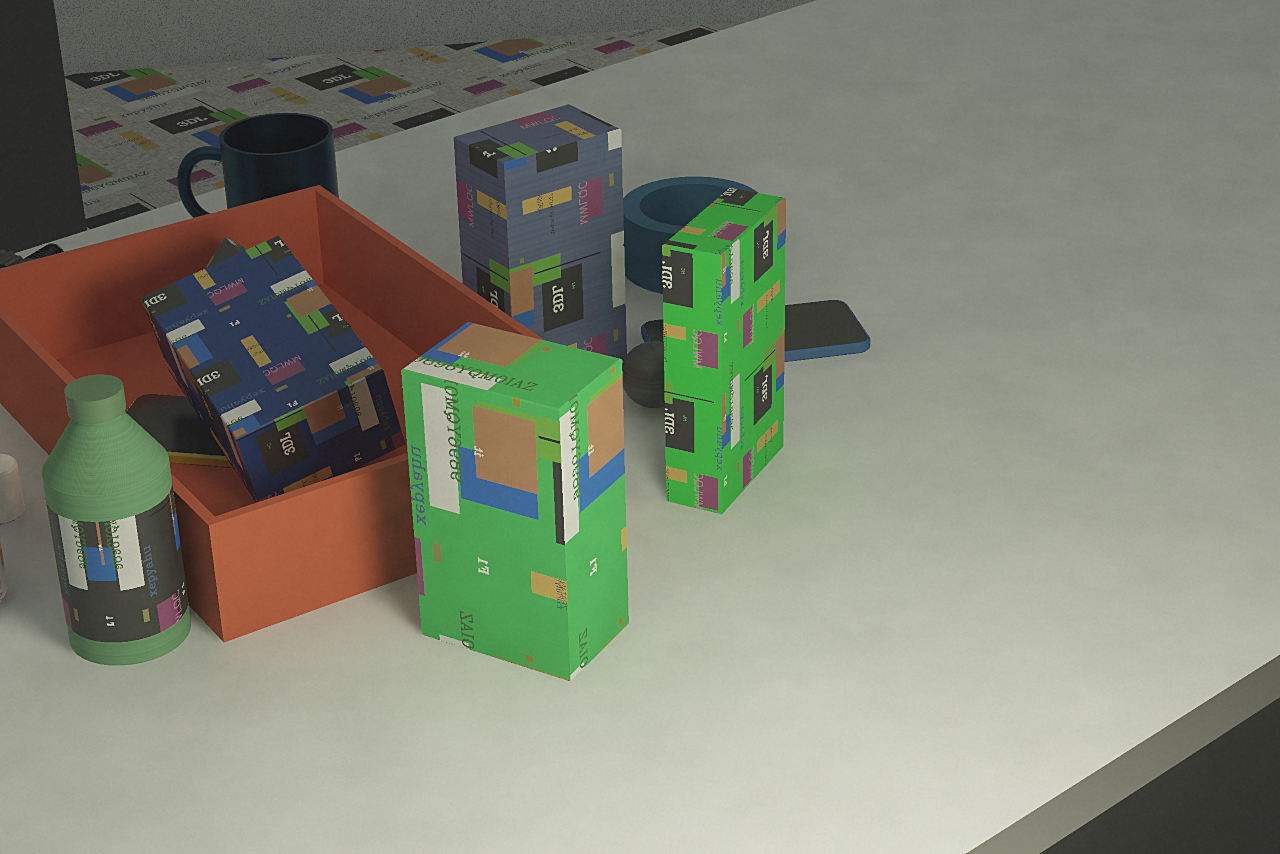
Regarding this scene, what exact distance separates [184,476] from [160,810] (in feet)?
1.073

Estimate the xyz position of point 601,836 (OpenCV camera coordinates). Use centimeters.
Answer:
(-1.9, 19.7, 113.1)

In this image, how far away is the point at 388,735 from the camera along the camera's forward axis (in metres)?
1.206

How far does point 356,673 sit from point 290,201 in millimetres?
486

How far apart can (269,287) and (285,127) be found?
0.308m

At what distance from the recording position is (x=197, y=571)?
1.286 meters

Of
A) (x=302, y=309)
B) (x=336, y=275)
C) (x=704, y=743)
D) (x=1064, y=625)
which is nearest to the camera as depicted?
(x=704, y=743)

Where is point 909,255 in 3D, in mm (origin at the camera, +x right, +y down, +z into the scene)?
(196, -125, 1705)

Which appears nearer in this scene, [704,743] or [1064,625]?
[704,743]

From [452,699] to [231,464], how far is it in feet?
0.904

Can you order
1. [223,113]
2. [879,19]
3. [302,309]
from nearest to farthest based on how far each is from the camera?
[302,309]
[879,19]
[223,113]

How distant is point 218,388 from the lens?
54.71 inches

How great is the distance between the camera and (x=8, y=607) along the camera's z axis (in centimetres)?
131.8

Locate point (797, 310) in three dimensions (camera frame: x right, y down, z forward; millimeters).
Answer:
(108, -80, 1611)

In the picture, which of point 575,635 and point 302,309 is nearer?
point 575,635

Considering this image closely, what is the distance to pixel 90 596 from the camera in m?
1.246

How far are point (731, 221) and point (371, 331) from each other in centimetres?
35.4

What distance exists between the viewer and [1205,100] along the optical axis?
1963 millimetres

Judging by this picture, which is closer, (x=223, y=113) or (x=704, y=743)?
(x=704, y=743)

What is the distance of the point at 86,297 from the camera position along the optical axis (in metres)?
1.574

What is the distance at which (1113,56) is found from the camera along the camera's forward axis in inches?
81.09

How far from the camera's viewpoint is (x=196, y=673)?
1.258 m

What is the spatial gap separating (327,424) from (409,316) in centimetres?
20.3
